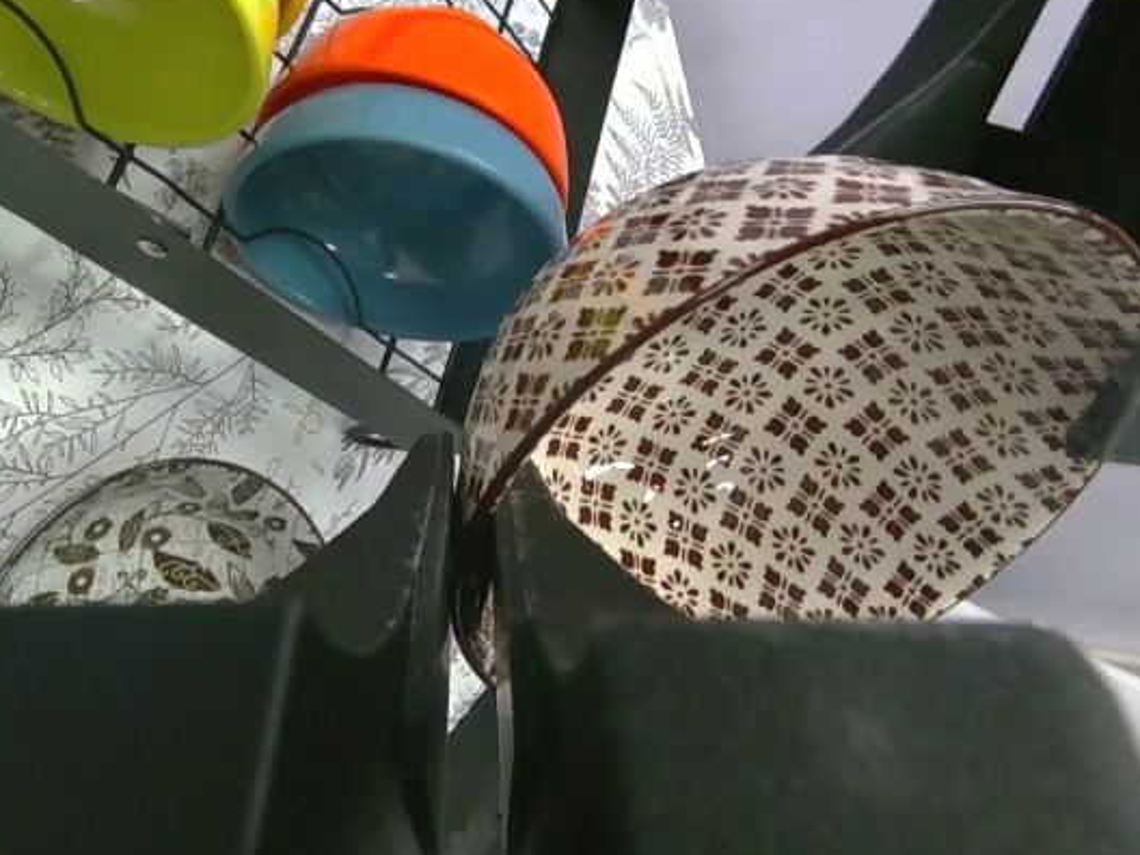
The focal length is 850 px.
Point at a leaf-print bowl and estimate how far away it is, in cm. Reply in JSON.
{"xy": [178, 530], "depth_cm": 27.1}
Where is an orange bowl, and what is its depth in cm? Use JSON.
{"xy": [426, 46], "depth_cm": 25.6}
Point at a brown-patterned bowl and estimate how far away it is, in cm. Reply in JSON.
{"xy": [795, 381], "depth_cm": 17.6}
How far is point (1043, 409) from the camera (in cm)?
14.8
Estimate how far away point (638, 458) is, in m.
0.183
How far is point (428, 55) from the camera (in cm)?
25.4
